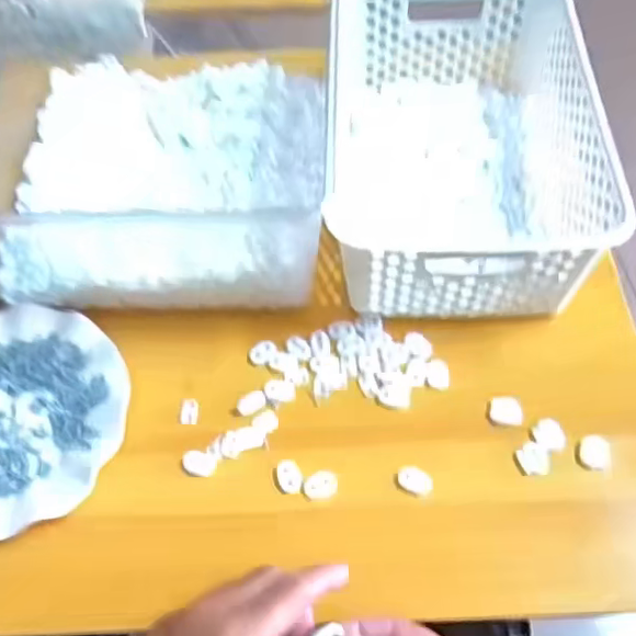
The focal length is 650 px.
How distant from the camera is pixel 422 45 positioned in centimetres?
64.2

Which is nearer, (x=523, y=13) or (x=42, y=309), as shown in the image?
(x=42, y=309)

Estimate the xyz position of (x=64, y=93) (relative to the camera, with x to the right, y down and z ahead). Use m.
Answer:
(-0.243, -0.214, 0.641)

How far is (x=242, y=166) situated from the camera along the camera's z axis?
0.589 metres

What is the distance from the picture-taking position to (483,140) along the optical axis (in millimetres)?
614

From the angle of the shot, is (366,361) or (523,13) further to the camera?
(523,13)

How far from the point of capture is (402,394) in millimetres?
496

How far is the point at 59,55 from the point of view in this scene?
805mm

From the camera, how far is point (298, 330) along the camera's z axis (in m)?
0.528

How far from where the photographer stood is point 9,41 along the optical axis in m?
0.805

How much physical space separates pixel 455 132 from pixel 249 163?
19.9 centimetres

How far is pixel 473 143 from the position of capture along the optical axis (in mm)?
616

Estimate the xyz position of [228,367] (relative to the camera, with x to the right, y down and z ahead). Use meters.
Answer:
(-0.070, 0.040, 0.514)

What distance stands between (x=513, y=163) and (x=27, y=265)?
42.2 centimetres

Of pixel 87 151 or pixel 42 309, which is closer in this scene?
pixel 42 309

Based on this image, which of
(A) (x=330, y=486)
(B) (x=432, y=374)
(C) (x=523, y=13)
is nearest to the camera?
(A) (x=330, y=486)

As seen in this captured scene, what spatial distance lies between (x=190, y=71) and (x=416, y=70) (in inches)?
8.74

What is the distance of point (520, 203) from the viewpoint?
572 millimetres

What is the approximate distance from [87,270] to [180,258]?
7.2 centimetres

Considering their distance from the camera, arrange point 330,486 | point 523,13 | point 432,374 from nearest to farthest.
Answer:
point 330,486
point 432,374
point 523,13

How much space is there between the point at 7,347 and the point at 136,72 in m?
0.302

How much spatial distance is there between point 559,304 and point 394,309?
130 mm

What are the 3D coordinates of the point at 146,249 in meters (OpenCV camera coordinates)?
(-0.136, -0.054, 0.523)
